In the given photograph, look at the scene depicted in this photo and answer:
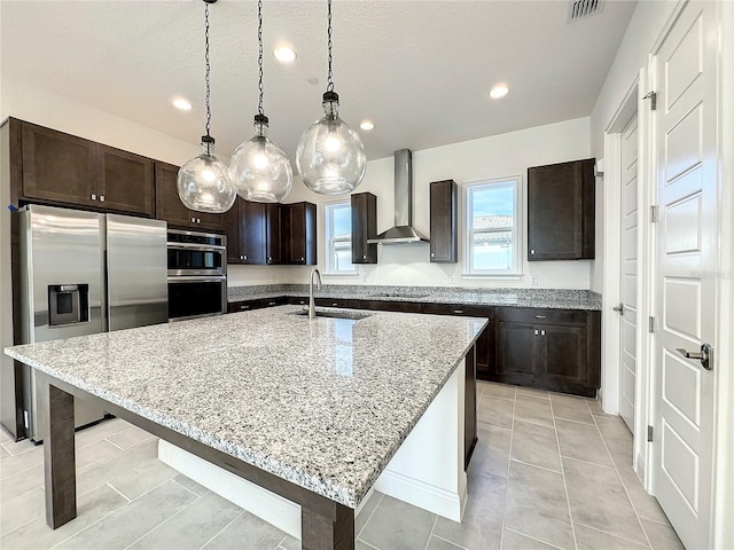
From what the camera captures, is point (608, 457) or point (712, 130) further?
point (608, 457)

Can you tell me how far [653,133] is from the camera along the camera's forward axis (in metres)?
1.71

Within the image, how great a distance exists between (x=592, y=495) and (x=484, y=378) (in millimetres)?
1743

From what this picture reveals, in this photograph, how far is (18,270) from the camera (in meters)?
2.34

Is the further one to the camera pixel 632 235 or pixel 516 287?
pixel 516 287

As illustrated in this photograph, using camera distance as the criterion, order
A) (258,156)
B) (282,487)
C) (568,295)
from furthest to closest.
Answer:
1. (568,295)
2. (258,156)
3. (282,487)

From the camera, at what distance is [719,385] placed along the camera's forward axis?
43.7 inches

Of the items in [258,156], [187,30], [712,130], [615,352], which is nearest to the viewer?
[712,130]

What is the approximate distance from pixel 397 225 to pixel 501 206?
4.47 ft

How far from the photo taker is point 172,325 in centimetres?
200

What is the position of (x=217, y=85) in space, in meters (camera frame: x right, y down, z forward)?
(-1.34, -1.70, 2.78)

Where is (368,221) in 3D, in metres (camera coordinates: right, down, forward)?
(0.03, -0.78, 4.53)

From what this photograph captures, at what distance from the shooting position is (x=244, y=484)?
167 centimetres

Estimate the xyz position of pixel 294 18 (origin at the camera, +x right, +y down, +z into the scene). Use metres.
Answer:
(-0.48, -1.69, 2.04)

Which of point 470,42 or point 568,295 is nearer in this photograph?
point 470,42

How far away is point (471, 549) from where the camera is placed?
4.55 ft

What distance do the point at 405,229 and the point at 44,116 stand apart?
3795 mm

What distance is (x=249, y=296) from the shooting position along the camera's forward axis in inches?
192

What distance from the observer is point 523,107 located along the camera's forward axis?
126 inches

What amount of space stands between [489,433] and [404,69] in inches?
118

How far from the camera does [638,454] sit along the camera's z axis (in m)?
1.86

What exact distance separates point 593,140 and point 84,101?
5172mm

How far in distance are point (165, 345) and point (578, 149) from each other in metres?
4.29
